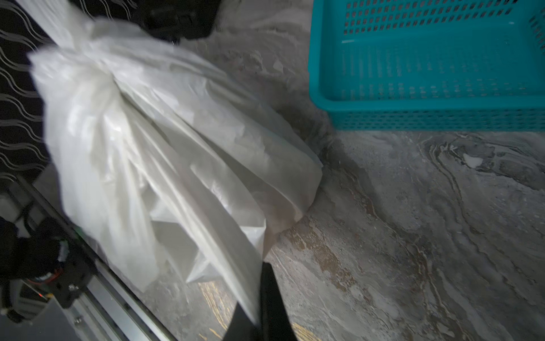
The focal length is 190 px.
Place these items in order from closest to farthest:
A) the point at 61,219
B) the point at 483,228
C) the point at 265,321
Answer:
the point at 265,321 → the point at 483,228 → the point at 61,219

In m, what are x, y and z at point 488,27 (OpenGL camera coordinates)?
(0.387, 0.225, -0.329)

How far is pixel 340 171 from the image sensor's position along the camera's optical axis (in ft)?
0.998

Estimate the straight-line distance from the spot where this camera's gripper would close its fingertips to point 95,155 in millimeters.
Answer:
107

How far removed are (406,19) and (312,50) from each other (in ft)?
0.751

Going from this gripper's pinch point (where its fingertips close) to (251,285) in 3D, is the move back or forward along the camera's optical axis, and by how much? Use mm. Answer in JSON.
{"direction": "back", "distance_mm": 23}

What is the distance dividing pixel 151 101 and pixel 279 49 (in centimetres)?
39.7

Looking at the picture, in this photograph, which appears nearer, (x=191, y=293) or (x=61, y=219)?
(x=191, y=293)

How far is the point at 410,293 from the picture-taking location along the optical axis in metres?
0.234

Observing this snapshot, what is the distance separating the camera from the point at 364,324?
9.18 inches

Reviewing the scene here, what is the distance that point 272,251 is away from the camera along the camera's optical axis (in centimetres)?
28.4

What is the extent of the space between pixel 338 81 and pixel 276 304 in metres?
0.380

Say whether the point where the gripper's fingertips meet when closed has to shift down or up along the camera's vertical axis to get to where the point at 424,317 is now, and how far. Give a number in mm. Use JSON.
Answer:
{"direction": "down", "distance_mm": 114}

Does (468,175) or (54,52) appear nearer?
(54,52)

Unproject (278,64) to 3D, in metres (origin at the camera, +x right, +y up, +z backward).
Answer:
(0.029, 0.208, -0.413)

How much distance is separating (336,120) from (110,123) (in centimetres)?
27.3

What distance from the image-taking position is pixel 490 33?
32.5 centimetres

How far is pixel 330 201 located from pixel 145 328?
33.6 cm

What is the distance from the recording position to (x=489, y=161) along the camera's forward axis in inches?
10.42

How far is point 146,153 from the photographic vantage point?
0.084 meters

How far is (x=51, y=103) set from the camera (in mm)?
106

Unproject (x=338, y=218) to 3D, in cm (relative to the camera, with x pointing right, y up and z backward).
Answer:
(10.8, -7.0, -28.1)

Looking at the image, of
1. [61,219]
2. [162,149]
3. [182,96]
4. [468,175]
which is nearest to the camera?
[162,149]

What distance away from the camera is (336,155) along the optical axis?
0.315 m

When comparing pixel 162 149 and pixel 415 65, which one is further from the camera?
pixel 415 65

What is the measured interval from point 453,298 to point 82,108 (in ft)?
1.254

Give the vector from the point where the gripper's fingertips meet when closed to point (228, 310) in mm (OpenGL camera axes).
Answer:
(-53, -140, -177)
